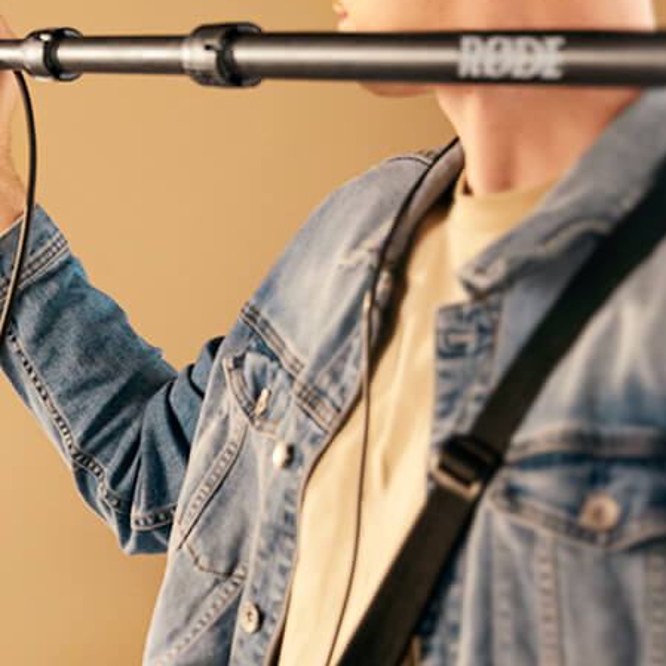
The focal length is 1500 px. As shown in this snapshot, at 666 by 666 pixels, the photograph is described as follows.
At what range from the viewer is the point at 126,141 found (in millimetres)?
2401

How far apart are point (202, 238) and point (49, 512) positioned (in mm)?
512

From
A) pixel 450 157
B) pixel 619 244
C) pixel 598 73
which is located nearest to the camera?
pixel 598 73

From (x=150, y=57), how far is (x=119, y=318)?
1.10 feet

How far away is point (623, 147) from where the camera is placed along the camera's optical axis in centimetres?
84

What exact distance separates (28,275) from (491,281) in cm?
45

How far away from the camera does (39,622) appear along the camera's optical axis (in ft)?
7.93

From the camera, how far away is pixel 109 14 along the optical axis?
7.77 ft

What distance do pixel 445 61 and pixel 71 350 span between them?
52cm

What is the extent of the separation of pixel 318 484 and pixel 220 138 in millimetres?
1493

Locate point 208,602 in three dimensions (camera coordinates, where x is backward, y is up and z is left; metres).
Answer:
(-1.08, -0.20, 0.09)

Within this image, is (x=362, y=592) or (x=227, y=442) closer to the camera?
(x=362, y=592)

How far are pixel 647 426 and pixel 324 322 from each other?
1.02 ft

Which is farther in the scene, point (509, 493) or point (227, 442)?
point (227, 442)

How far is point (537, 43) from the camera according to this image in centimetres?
71

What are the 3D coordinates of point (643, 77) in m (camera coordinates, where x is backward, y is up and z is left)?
(-0.68, 0.11, -0.14)

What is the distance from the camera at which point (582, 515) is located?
0.78 metres

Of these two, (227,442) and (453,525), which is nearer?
(453,525)

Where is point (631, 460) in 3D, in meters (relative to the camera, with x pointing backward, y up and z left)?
(-0.77, -0.06, -0.15)

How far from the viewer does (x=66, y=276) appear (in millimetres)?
1180

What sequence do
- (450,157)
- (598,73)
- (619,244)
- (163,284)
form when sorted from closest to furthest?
1. (598,73)
2. (619,244)
3. (450,157)
4. (163,284)

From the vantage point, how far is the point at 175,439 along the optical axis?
1176 millimetres

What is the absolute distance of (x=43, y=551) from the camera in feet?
7.92
